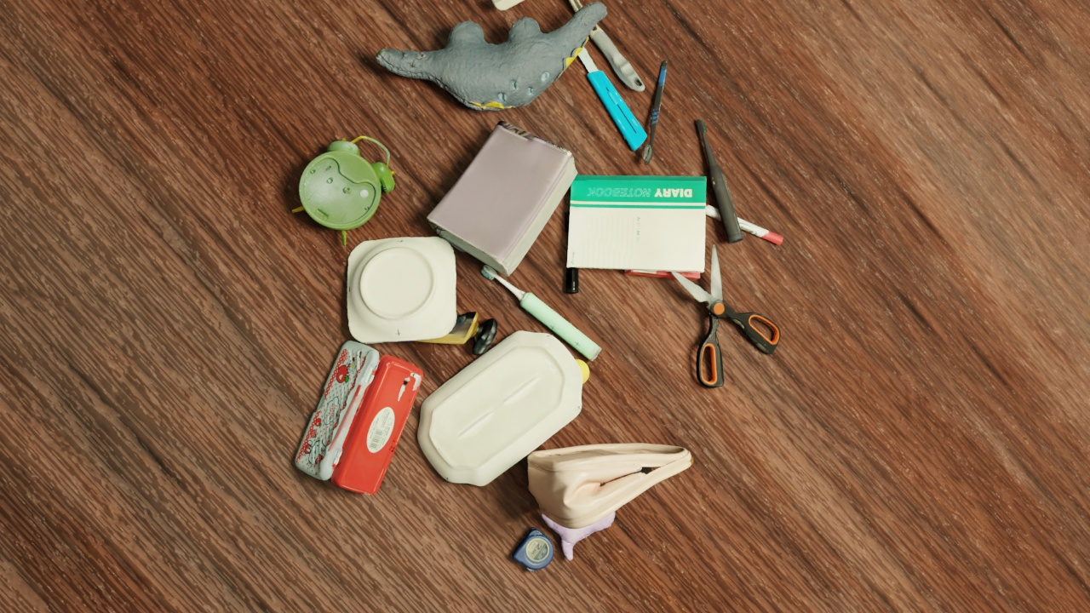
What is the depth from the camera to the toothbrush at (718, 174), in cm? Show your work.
Edge pixels: (698, 119), (736, 242)
Physical span across the view ≈ 20.7 cm
Span in the image = √((736 − 698)² + (242 − 119)²) = 129 px
Focal length ≈ 780 px
Distance from the camera = focal length × physical span ÷ span in the image = 780 × 20.7 ÷ 129 = 125.2 cm
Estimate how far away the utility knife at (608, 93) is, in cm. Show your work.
Edge pixels: (579, 52), (641, 145)
Physical span across the view ≈ 18.0 cm
Span in the image = √((641 − 579)² + (145 − 52)²) = 112 px
Distance from the camera = focal length × physical span ÷ span in the image = 780 × 18.0 ÷ 112 = 125.4 cm
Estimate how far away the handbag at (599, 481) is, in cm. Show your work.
Edge pixels: (527, 479), (691, 464)
Physical span across the view ≈ 23.7 cm
Span in the image = √((691 − 527)² + (479 − 464)²) = 165 px
Distance from the camera = focal length × physical span ÷ span in the image = 780 × 23.7 ÷ 165 = 112.0 cm
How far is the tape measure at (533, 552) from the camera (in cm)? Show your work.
Edge pixels: (547, 535), (525, 567)
Physical span across the view ≈ 5.9 cm
Span in the image = √((547 − 525)² + (567 − 535)²) = 39 px
Distance from the camera = focal length × physical span ÷ span in the image = 780 × 5.9 ÷ 39 = 118.0 cm
